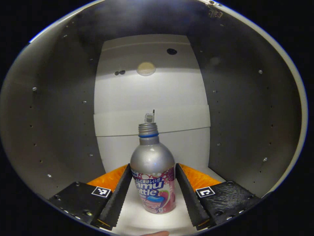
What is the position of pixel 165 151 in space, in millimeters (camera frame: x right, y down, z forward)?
(10, 48, 126)

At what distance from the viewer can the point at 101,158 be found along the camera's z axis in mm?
260

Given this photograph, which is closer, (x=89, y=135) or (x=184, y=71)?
(x=89, y=135)

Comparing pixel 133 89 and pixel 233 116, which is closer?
pixel 233 116

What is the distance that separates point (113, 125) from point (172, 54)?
0.312 m

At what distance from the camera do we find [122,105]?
0.266 meters

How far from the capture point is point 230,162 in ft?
0.562

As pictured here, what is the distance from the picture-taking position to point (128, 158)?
0.847 ft

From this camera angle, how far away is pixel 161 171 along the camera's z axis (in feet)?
0.346

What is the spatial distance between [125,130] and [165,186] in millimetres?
191

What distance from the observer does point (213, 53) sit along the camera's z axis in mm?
191

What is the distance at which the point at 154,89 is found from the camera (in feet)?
0.894

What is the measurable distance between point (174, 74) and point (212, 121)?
0.184 metres

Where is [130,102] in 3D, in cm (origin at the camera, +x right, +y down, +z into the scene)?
(-7.0, -4.9, 26.7)

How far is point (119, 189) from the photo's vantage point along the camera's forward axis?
77 millimetres

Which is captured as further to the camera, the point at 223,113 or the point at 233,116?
the point at 223,113

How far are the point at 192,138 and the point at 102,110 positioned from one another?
0.262 m
